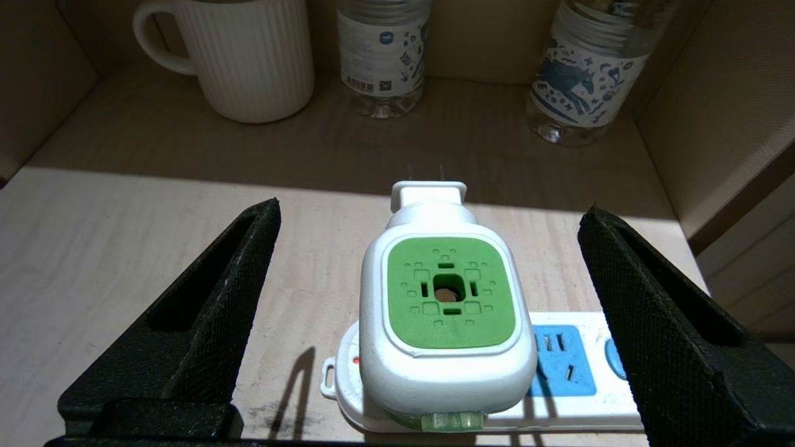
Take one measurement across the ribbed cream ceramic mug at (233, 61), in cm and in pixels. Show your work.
True span ≈ 12.3 cm
Opposite edges: (155, 61), (312, 61)
Span in pixels = 312 - 155 = 157 px
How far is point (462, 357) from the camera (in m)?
0.106
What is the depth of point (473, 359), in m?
0.106
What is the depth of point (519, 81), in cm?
38.2
